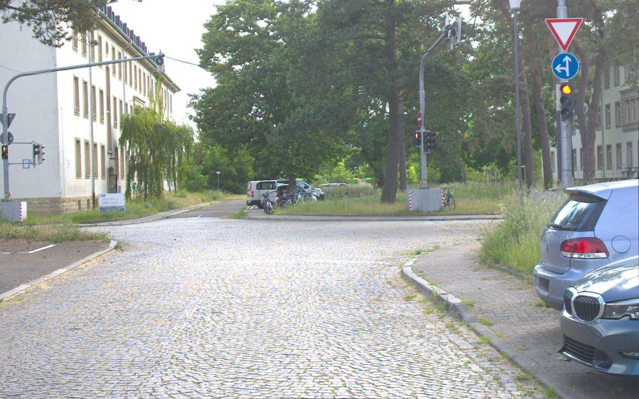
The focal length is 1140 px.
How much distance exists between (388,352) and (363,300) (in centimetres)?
471

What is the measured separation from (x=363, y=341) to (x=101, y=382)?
3.04 m

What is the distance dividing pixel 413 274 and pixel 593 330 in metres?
10.3

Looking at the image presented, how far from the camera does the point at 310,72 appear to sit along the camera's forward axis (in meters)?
53.9

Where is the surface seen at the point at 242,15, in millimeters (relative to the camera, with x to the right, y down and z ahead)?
(-4454, -10587, 67559)

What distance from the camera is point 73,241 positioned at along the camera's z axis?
97.1ft

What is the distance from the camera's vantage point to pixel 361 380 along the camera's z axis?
8.89 meters

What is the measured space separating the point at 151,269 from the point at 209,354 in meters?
11.2

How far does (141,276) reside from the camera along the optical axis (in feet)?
64.0

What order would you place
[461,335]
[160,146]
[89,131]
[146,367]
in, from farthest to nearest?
[160,146] → [89,131] → [461,335] → [146,367]

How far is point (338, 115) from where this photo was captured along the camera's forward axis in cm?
5087

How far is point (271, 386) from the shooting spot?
8.55m

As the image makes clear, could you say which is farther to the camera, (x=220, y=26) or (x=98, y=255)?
(x=220, y=26)

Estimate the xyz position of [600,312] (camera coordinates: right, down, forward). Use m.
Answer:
(1.95, 0.80, 7.87)

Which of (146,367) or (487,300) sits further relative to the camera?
(487,300)

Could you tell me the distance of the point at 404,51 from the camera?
181 ft

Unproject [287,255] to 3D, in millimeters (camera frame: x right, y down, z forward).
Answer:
(-618, 1249, 23819)

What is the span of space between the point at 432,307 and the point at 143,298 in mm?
4081

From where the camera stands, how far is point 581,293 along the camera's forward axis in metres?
8.70

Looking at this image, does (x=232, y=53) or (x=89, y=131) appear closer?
(x=89, y=131)

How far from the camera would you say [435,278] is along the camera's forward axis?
1713cm

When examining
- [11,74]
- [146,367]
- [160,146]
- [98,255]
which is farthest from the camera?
[160,146]

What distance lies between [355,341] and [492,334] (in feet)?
4.73
